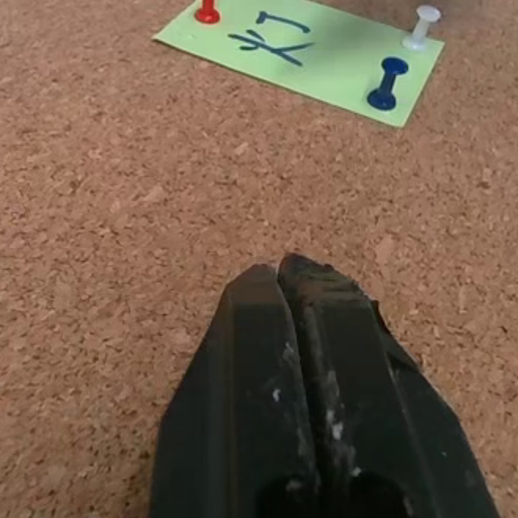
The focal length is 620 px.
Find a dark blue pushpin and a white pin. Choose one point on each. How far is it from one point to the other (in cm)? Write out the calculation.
Dark blue pushpin: at (383, 91), depth: about 15.9 cm
White pin: at (423, 24), depth: about 17.3 cm
Difference across the image: about 2.7 cm
Depth difference = 17.3 - 15.9 = 1.4 cm
Total distance = sqrt(difference across the image^2 + depth difference^2) = sqrt(2.7^2 + 1.4^2) = 3.0 cm
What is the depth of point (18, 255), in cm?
11.5
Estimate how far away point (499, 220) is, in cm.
13.3
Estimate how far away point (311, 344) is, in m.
0.07
